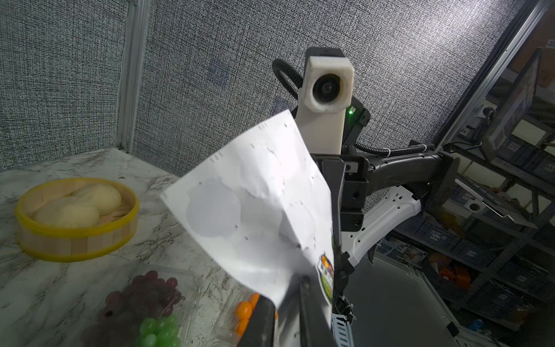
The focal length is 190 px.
Query: Would the hand remain short of the mixed-grape box at (143, 303) following a 5.9 cm forward move along its axis? Return JSON.
Result: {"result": true}
Query: Where does the mixed-grape box at (143, 303) lie vertically with respect to the gripper's line of approach, according to the wrist camera? Report lengths in centimetres. Return JSON. Use signs: + is up.
Result: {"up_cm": -17.7}
Query: What's the left-right separation from the fingertips to the mixed-grape box at (143, 303)? Report lengths in centimetres. Return JSON. Positive means right.
Result: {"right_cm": -19.3}
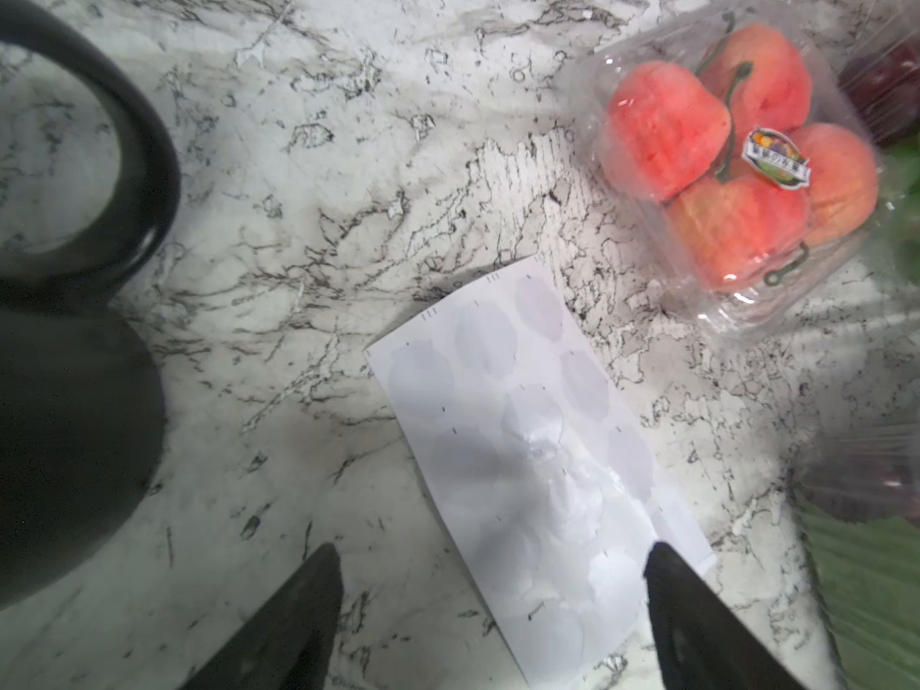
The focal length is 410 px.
Query: Would the hand remain short of the sticker sheet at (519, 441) following a 2.3 cm forward move along its axis? Return JSON.
Result: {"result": true}
Query: What's the left-right separation from the fingertips to the sticker sheet? Report lengths in centimetres. Return JSON. Count right as positive.
Result: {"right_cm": 1.1}
